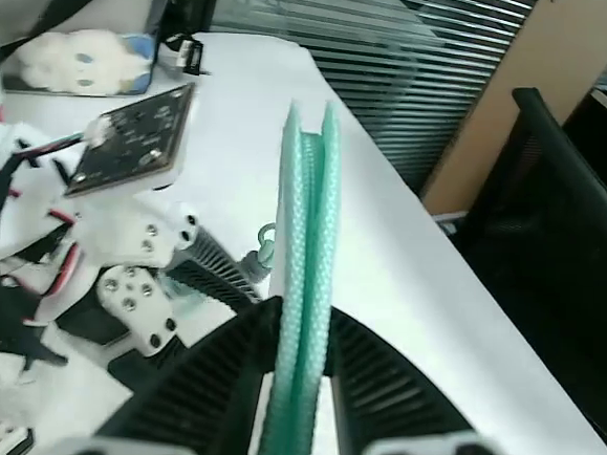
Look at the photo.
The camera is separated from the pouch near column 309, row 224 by 12.9cm.
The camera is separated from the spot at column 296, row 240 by 12.5cm.
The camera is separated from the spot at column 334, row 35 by 101.2cm.
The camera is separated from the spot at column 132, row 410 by 8.7cm.
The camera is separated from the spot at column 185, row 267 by 24.6cm.
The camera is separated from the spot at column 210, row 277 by 25.4cm.
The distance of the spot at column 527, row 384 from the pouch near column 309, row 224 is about 50.5cm.
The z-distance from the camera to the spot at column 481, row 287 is 60.4cm.
